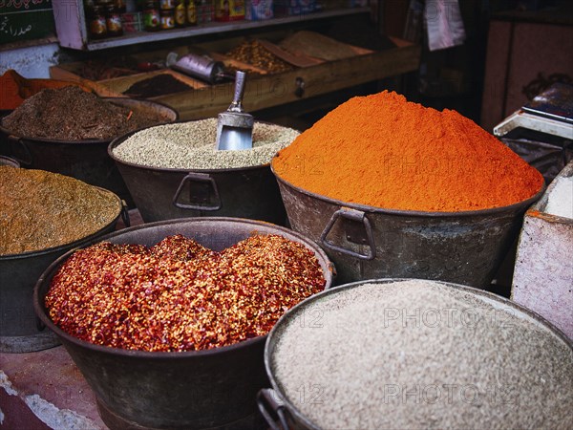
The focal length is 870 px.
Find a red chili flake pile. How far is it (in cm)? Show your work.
Pixel: (180, 291)
Opposite edges: (47, 303), (324, 280)
Size in the image = sqrt((324 - 47)^2 + (303 - 280)^2) = 278 px
Physical size ≈ 45.5 cm
Depth = focal length * physical size / size in the image = 870 * 45.5 / 278 = 142.4 cm
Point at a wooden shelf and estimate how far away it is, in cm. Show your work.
Pixel: (81, 40)
Opposite edges: (58, 32), (368, 11)
Size in the image = sqrt((368 - 58)^2 + (32 - 11)^2) = 311 px
Physical size ≈ 92.4 cm
Depth = focal length * physical size / size in the image = 870 * 92.4 / 311 = 258.5 cm
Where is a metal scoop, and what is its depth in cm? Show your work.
Pixel: (235, 121)
Opposite edges: (232, 150), (240, 71)
Size in the image = sqrt((240 - 232)^2 + (150 - 71)^2) = 79 px
Physical size ≈ 17.5 cm
Depth = focal length * physical size / size in the image = 870 * 17.5 / 79 = 192.7 cm
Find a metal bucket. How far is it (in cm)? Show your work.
Pixel: (406, 239)
Opposite edges: (291, 225), (507, 248)
Size in the image = sqrt((507 - 291)^2 + (248 - 225)^2) = 217 px
Physical size ≈ 37.3 cm
Depth = focal length * physical size / size in the image = 870 * 37.3 / 217 = 149.5 cm
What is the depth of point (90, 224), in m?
1.667
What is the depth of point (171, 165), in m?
1.765
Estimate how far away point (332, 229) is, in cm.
154.0
